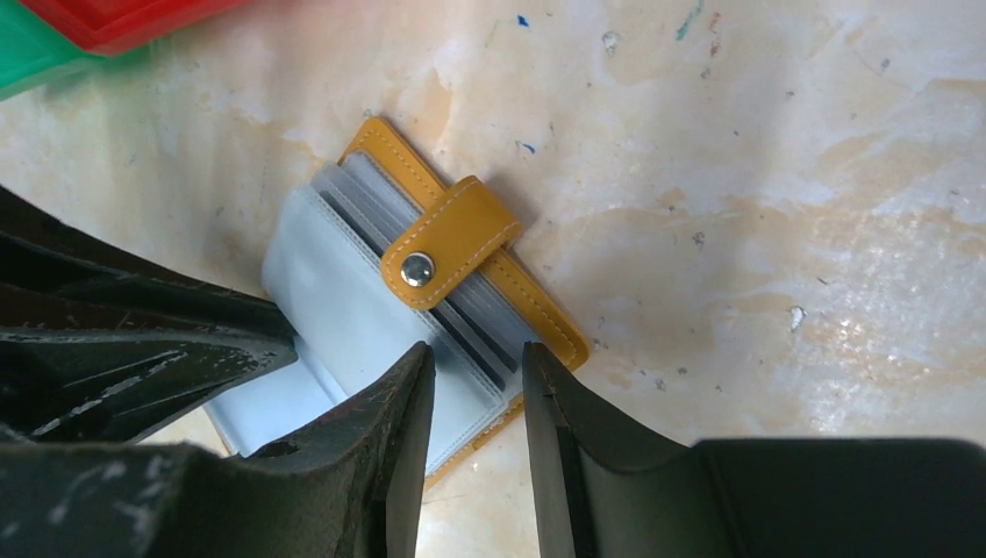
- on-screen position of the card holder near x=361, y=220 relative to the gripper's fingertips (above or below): above
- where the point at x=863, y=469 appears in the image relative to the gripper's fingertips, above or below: below
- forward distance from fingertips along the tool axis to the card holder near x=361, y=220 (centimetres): 3.9
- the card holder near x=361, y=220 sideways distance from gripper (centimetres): left by 3.8
